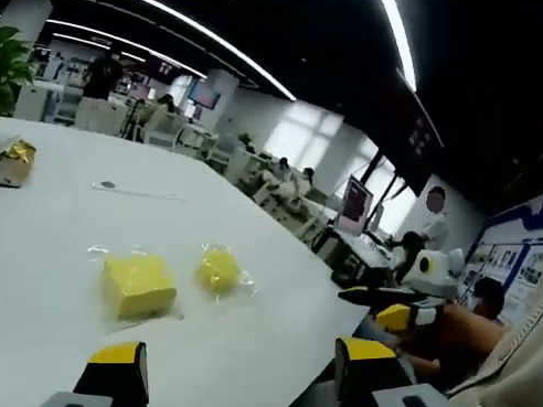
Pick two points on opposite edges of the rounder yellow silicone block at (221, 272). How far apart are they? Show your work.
Actual size ≈ 8.4 cm
Edges: (198, 265), (242, 279)
Size in pixels = sqrt((242 - 198)^2 + (279 - 265)^2) = 46 px
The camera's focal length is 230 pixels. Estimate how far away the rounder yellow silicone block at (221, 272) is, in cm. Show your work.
Depth = focal length * actual size / size in pixels = 230 * 8.4 / 46 = 42.0 cm
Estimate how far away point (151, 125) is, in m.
2.570
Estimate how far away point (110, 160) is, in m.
0.672
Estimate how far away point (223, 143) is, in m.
4.040
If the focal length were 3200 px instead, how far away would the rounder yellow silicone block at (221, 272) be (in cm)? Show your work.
Depth = focal length * actual size / size in pixels = 3200 * 8.4 / 46 = 584.3 cm
